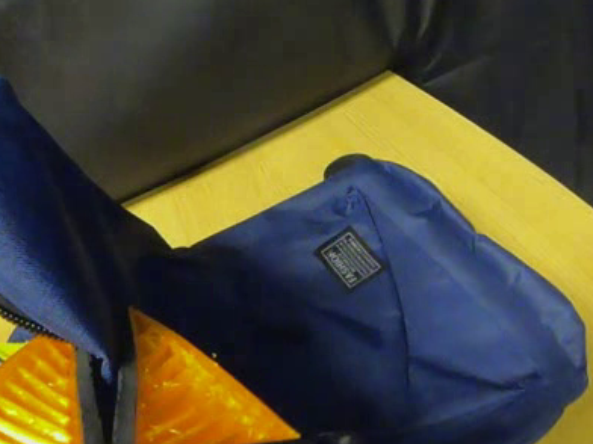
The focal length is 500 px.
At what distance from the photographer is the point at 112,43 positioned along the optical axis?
0.396m

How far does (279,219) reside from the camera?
1.233 ft

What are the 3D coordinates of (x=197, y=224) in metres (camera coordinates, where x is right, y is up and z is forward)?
(-0.102, -0.003, 0.501)

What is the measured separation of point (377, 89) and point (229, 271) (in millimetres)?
359

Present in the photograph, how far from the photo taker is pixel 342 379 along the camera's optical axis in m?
0.289

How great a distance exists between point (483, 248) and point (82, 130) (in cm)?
39.1

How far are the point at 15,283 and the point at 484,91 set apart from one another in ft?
2.087

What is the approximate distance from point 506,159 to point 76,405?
0.448 meters

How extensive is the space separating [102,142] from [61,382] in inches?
16.65

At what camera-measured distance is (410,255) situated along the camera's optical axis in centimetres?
33.8

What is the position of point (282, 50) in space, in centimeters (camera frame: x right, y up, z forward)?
(-0.8, 20.3, 48.7)

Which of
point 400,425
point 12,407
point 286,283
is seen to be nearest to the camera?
point 12,407

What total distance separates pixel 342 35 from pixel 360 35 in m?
0.027

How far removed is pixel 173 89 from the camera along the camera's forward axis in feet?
1.515

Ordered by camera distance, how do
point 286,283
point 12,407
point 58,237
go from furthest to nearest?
point 286,283
point 58,237
point 12,407

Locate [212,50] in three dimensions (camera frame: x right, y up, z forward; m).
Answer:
(-0.078, 0.193, 0.449)

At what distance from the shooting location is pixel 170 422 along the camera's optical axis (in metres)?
0.094

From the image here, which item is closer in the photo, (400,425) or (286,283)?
(400,425)

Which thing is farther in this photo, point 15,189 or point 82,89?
point 82,89

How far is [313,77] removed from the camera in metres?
0.534

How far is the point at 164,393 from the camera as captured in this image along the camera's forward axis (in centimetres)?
10.4

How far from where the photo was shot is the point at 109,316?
12.0 centimetres

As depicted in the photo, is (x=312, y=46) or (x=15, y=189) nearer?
(x=15, y=189)
